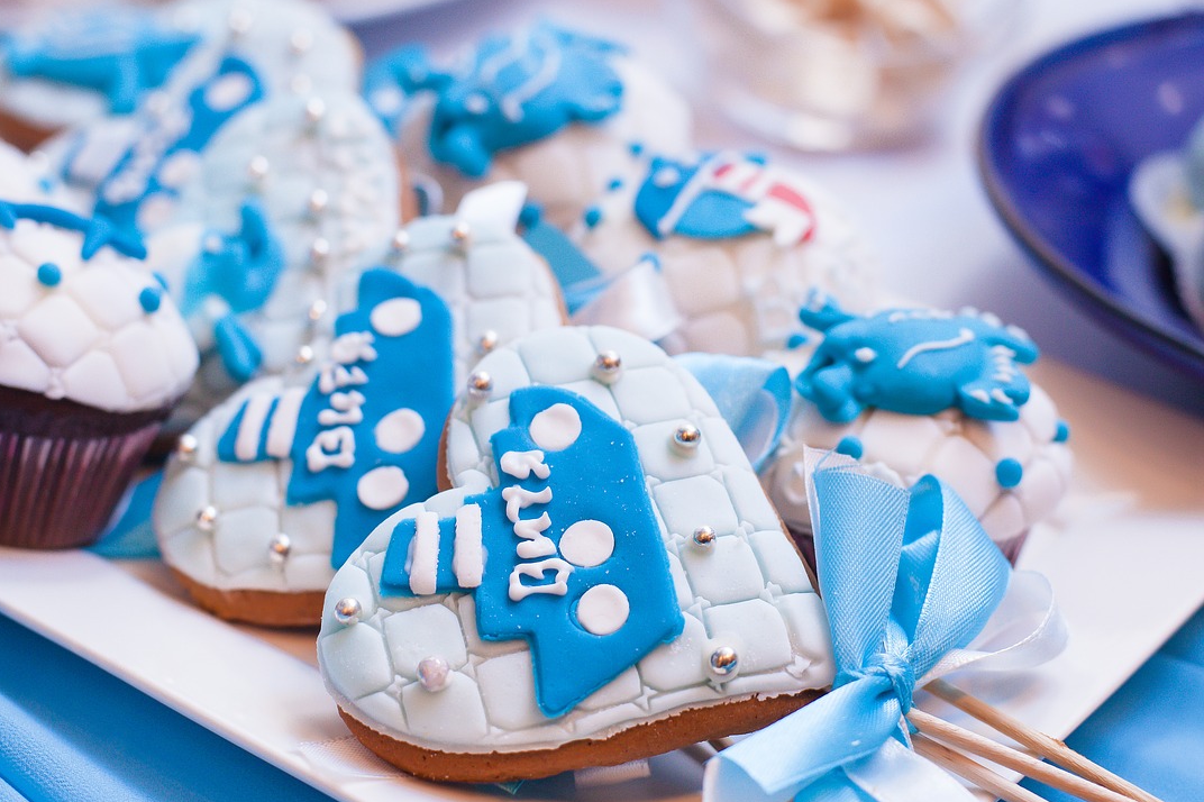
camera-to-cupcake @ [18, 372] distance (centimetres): 37.8
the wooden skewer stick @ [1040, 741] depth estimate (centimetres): 35.0
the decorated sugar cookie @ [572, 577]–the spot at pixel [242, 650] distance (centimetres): 6.9
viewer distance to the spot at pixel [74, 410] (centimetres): 38.7
